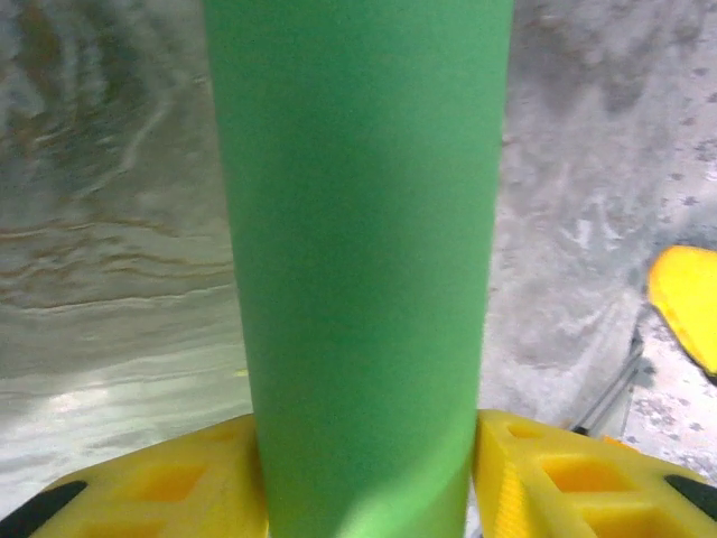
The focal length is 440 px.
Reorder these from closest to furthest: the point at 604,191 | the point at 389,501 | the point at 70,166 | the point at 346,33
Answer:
the point at 346,33
the point at 389,501
the point at 70,166
the point at 604,191

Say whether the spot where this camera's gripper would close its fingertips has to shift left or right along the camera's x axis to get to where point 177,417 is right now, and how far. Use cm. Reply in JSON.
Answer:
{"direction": "left", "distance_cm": 5.3}

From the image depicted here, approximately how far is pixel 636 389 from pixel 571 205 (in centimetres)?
45.3

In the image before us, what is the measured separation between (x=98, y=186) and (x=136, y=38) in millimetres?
33

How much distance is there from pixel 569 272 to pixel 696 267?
0.419ft

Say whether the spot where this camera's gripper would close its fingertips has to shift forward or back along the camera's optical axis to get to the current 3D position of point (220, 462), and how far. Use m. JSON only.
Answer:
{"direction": "back", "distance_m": 0.023}

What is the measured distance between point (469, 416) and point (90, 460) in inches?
3.75

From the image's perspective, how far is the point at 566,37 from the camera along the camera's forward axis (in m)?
0.23

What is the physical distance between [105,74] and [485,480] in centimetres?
11.1

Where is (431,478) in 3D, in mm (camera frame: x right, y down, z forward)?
(10, 31, 64)

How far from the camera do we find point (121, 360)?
10.7 cm

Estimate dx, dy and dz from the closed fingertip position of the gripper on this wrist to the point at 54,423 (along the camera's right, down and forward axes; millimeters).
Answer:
(-72, 0, 7)

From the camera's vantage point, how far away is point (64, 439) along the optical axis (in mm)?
102

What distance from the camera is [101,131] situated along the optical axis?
0.09 metres

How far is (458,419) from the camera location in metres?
0.07

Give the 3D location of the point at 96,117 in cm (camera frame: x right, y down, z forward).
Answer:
(-5.6, -3.2, 9.1)

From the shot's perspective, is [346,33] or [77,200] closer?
[346,33]

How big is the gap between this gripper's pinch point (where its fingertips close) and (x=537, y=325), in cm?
23.5

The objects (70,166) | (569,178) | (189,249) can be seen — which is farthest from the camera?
(569,178)

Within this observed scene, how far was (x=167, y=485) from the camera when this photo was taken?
72 mm

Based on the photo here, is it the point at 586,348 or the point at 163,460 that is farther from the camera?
the point at 586,348

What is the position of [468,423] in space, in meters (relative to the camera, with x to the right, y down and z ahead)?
(0.017, 0.025, 0.073)

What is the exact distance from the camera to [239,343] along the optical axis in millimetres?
130

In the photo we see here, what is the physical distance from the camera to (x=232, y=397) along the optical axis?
133 millimetres

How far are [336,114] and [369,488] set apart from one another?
0.160ft

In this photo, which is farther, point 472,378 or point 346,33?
point 472,378

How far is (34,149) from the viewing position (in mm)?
85
